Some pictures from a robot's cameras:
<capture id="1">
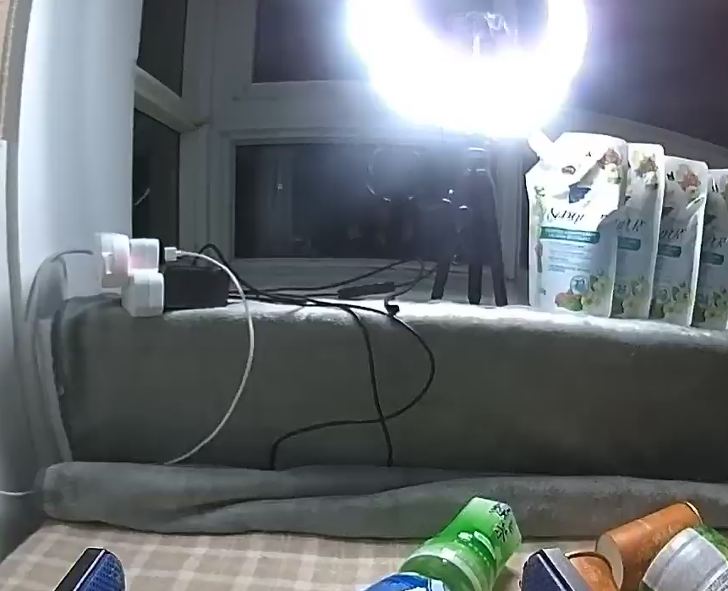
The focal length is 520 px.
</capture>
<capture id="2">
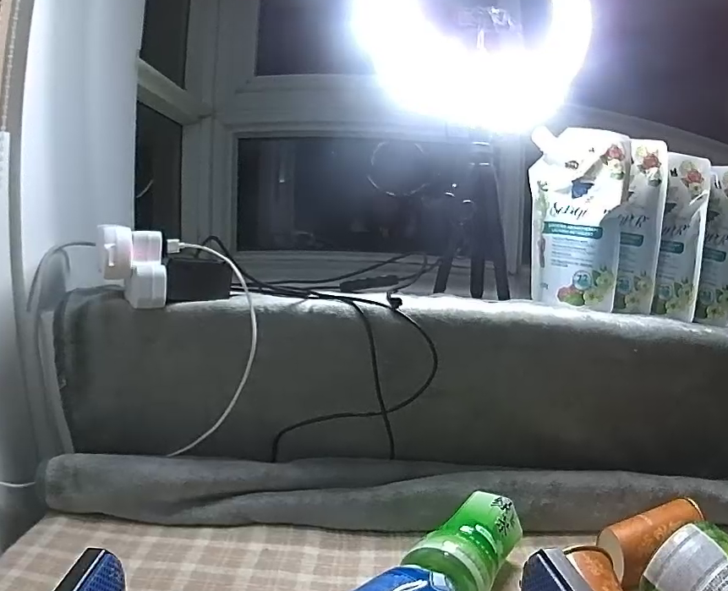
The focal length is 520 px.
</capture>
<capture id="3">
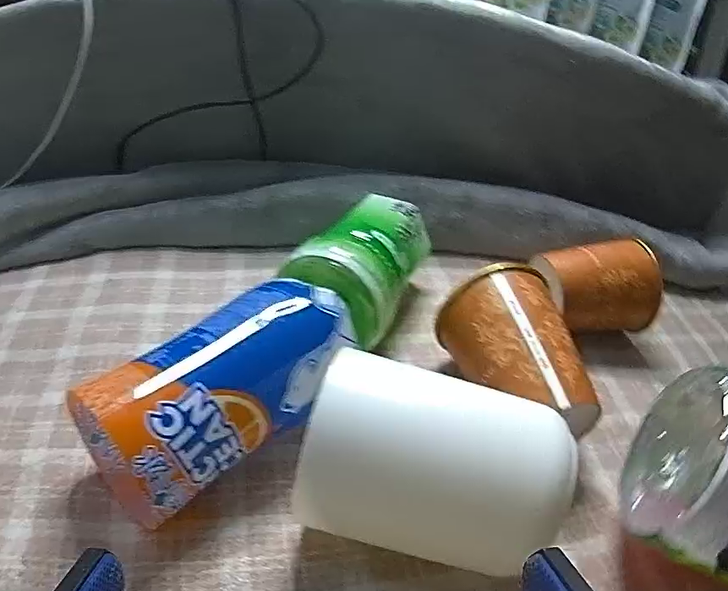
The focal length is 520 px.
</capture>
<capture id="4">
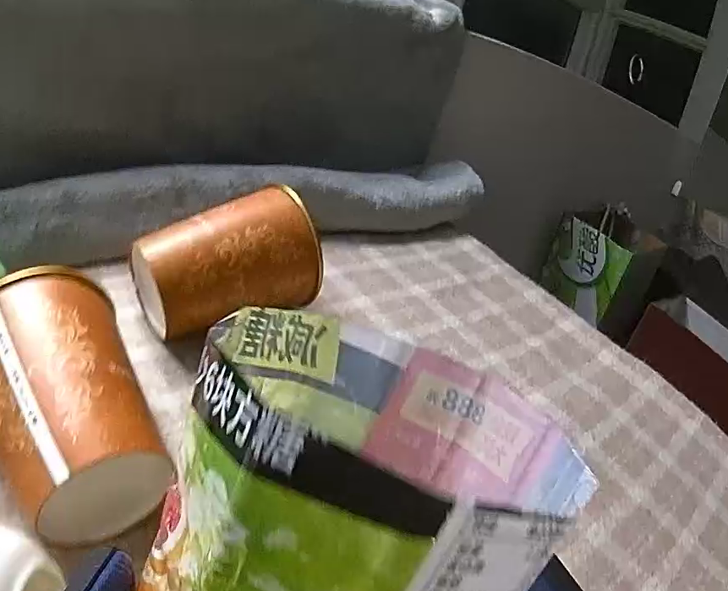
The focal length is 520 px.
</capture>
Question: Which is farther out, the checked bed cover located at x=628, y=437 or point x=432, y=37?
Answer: point x=432, y=37

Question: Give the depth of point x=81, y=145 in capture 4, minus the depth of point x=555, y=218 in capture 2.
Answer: -28.9 cm

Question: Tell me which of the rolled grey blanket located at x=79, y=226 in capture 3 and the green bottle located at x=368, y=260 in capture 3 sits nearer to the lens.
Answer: the green bottle

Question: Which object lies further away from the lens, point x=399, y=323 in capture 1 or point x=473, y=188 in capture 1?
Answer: point x=473, y=188 in capture 1

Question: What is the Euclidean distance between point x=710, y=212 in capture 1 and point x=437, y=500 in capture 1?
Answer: 53.9 cm

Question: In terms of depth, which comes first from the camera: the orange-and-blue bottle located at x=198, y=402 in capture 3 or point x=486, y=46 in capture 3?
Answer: the orange-and-blue bottle located at x=198, y=402 in capture 3

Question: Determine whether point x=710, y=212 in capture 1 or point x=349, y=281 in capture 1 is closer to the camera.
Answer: point x=710, y=212 in capture 1

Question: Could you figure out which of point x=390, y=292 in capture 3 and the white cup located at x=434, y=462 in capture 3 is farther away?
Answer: point x=390, y=292 in capture 3

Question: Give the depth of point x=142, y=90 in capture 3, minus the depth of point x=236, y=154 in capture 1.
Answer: -88.8 cm

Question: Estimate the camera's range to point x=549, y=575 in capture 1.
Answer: 8.9 cm

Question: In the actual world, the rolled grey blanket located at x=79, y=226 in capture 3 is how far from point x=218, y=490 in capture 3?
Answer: 23.6 cm

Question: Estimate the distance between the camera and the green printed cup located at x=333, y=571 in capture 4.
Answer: 6.1 cm

